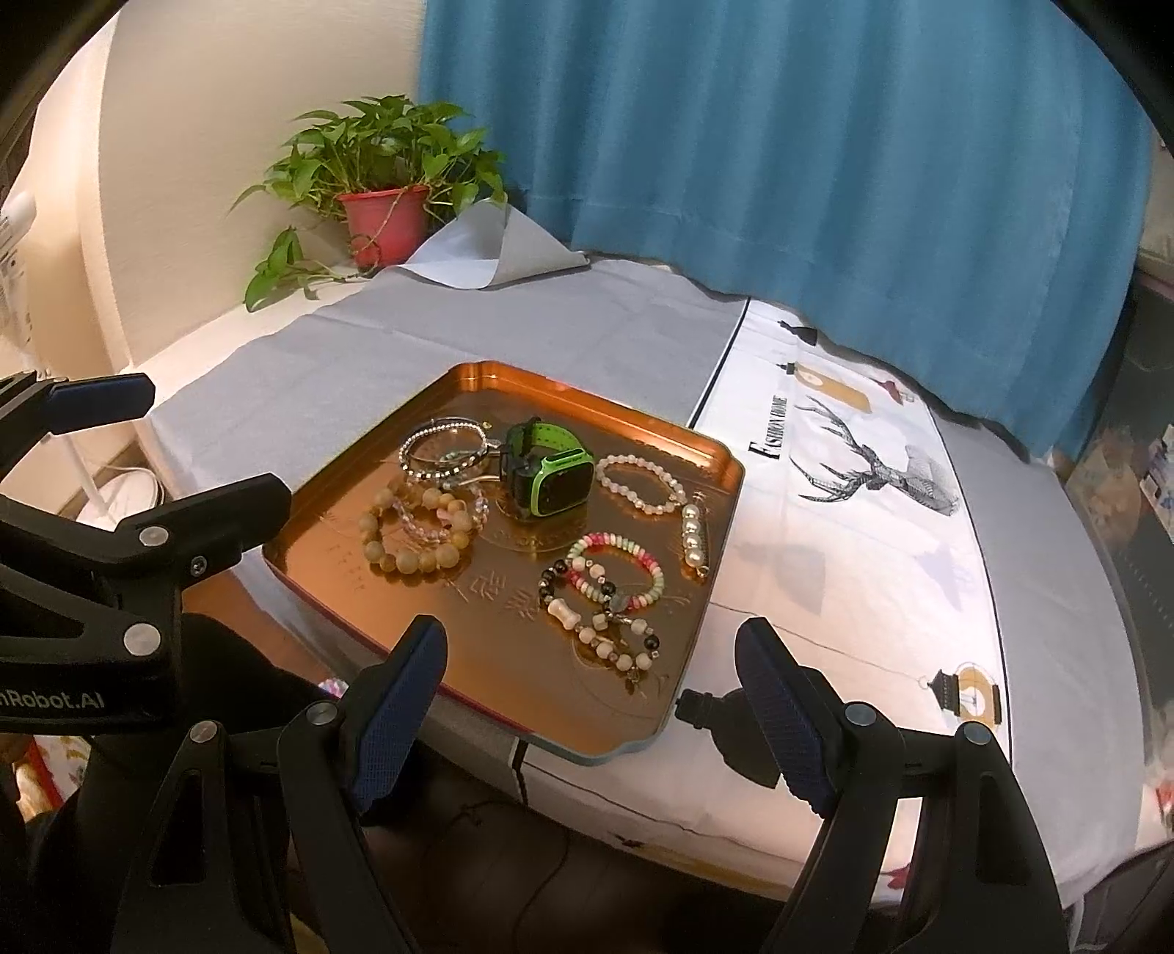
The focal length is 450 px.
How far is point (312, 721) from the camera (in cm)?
6.6
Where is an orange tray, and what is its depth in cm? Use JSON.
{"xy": [515, 664], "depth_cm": 20.9}
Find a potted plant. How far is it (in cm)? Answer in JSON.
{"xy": [389, 170], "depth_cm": 49.1}
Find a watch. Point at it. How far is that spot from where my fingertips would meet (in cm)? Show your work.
Where the fingertips would meet: pixel (592, 620), depth: about 12.9 cm
Watch: pixel (548, 472), depth: about 25.6 cm
Forward = object depth - fingertip depth = 25.6 - 12.9 = 12.7 cm
Right of the fingertips: about -2.4 cm
Down from the fingertips: about -5.0 cm
Straight-line distance = sqrt(forward^2 + right^2 + down^2) = sqrt(12.7^2 + (-2.4)^2 + (-5.0)^2) = 13.9 cm
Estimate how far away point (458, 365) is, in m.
0.370
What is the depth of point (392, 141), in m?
0.452
